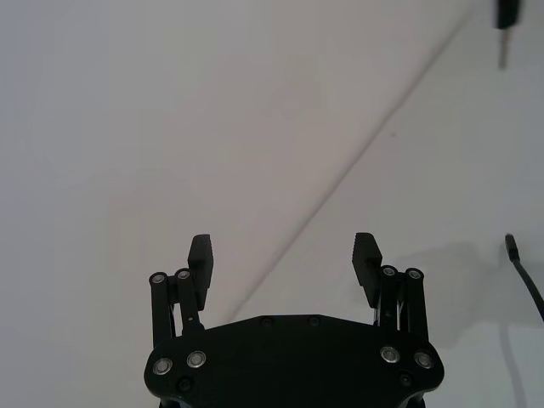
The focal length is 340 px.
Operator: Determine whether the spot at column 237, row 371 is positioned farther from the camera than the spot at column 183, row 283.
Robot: No.
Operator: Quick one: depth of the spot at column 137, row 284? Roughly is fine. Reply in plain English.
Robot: The depth is 407mm.
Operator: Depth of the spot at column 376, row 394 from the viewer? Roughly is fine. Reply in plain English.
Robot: That's 89mm.
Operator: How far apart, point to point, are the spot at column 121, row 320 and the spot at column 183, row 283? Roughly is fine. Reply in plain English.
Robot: 306mm or so.
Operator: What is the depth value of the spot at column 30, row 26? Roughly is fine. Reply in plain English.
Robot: Roughly 342mm.
